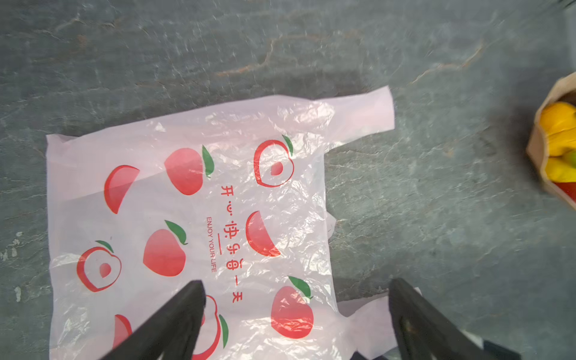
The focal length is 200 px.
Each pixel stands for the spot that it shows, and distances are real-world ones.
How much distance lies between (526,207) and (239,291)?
514mm

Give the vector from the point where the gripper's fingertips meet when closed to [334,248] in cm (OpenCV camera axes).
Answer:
(6.8, 5.0, 21.5)

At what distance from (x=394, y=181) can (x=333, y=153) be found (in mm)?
113

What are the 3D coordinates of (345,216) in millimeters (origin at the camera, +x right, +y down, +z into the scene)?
(87, 56, 316)

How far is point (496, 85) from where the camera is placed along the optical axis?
0.379m

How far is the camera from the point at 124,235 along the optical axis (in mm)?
257

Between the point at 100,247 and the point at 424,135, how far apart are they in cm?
50.2

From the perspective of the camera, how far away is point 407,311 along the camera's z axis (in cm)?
8.3

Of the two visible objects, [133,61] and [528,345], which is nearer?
[133,61]

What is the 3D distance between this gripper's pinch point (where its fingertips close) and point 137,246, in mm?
256

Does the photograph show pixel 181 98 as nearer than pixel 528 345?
Yes

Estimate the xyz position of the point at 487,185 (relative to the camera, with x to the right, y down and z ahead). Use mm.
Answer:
(351, 13, 358)

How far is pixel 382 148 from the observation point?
335 millimetres

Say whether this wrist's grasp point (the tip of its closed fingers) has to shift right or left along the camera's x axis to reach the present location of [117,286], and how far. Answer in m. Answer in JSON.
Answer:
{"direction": "left", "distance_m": 0.216}

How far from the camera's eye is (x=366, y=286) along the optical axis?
0.311 m

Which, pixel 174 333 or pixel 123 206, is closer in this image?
pixel 174 333

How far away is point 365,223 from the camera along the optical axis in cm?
32.0

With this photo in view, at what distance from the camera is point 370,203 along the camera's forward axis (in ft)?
1.061

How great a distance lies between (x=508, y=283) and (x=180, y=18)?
0.675 metres

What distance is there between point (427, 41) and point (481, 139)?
0.192 m

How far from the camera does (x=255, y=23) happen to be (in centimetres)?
32.1

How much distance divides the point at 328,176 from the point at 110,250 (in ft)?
1.010

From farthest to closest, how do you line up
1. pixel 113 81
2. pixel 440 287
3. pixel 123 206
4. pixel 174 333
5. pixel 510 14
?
pixel 510 14 > pixel 440 287 > pixel 113 81 > pixel 123 206 > pixel 174 333

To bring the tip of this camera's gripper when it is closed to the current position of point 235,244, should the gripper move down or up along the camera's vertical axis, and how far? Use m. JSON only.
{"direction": "down", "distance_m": 0.033}

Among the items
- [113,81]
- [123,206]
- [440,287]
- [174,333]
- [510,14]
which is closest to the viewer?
[174,333]

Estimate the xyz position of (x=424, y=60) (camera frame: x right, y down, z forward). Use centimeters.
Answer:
(24.0, -19.6, 36.0)

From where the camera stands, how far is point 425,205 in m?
0.337
